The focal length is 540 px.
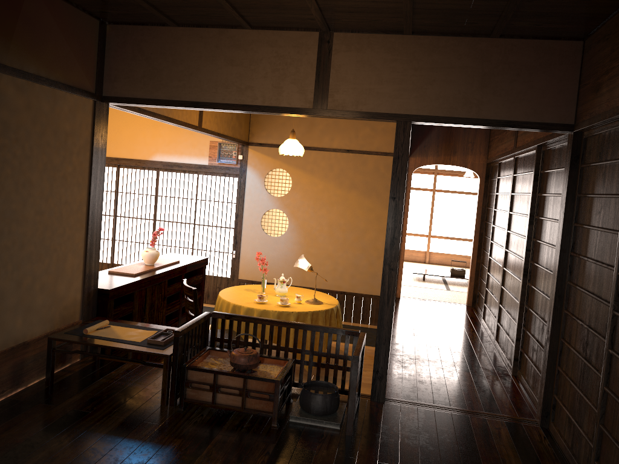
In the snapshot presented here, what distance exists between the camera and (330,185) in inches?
305

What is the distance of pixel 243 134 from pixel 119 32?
3.64m

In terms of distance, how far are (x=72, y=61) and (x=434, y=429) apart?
3.49m

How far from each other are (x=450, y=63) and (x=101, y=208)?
2859 mm

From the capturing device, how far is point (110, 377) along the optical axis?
3.86 meters

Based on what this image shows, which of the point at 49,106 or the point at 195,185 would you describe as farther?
the point at 195,185

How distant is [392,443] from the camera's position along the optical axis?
127 inches

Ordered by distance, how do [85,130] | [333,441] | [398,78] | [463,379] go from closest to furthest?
[333,441], [398,78], [85,130], [463,379]

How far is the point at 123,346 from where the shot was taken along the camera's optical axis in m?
3.54

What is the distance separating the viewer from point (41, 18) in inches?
134

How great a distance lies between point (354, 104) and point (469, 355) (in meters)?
2.81

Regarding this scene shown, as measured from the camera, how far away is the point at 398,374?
4.44 m

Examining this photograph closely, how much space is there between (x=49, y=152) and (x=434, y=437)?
312 centimetres

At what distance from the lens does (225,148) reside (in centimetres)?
800

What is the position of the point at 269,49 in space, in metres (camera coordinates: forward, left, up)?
(3.88, 0.29, 1.21)

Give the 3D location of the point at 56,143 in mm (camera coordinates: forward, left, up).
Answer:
(3664, 1730, 499)

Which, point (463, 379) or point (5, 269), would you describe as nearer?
point (5, 269)

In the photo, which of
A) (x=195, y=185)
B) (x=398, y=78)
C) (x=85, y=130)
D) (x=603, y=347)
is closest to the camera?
(x=603, y=347)

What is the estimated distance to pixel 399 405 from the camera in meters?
3.81

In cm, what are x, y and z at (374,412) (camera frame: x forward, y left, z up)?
(364, -44, -134)

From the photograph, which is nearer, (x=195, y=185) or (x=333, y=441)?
(x=333, y=441)

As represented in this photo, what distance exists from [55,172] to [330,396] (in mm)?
2391

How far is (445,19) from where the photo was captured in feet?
10.9
